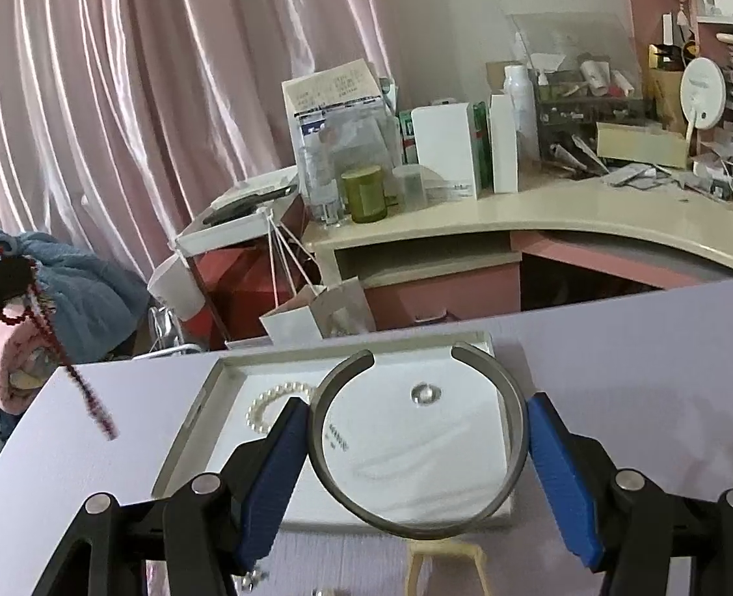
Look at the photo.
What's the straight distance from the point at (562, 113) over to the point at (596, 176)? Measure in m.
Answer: Around 0.190 m.
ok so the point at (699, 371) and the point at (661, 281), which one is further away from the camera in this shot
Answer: The point at (661, 281), I'd say.
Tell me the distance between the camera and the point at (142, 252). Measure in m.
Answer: Estimated at 1.112 m.
